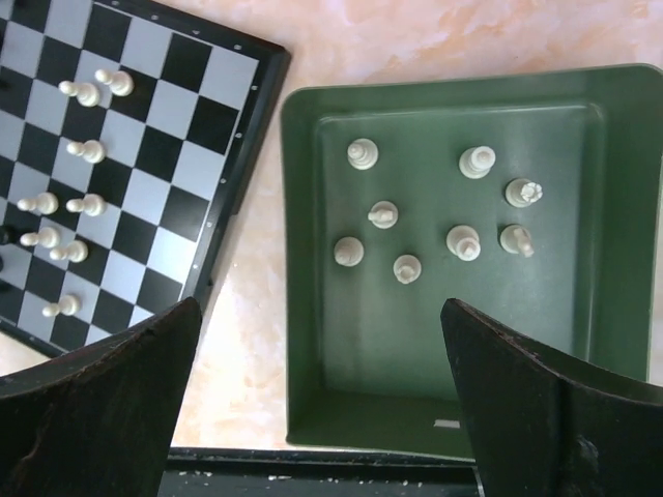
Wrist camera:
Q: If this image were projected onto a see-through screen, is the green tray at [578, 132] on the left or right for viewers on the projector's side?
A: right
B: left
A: A: right
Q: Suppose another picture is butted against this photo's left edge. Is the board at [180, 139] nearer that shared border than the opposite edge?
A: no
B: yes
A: B: yes
